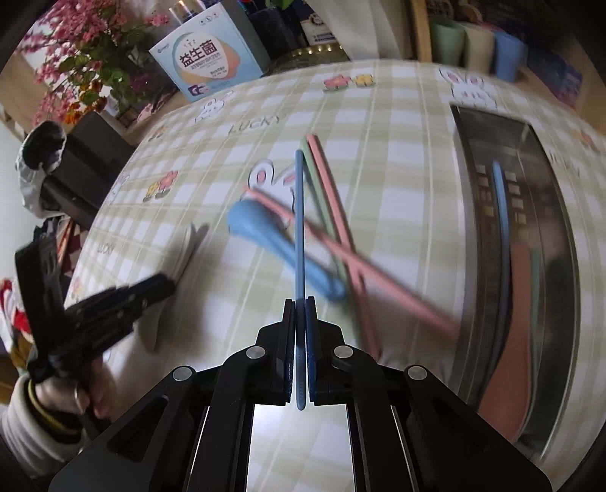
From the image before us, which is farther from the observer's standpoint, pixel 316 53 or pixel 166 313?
pixel 316 53

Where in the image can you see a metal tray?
(463, 159)

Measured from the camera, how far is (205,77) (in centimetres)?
45.1

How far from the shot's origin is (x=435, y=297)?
13.7cm

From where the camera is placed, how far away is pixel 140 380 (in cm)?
18.7

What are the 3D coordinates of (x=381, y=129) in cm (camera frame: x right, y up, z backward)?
(8.7, 12.9, -21.3)

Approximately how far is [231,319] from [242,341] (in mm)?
21

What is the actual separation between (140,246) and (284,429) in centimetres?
28.5

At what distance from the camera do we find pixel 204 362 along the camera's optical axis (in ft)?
0.57

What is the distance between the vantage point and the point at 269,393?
0.06m

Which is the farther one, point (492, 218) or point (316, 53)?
point (316, 53)

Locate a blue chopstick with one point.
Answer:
[299, 211]

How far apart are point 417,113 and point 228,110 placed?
31.1cm

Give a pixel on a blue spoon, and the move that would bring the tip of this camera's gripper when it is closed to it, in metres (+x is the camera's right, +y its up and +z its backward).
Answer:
[264,231], offset (-0.029, 0.053, -0.060)

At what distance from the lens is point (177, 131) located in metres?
0.40

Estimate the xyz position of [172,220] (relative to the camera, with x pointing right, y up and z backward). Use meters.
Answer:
(-0.160, 0.040, -0.265)

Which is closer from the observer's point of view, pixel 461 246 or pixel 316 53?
pixel 461 246

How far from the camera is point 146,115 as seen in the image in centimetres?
72.4

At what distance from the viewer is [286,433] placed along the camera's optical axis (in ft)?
0.43

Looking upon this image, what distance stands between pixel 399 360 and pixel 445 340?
1.34 inches
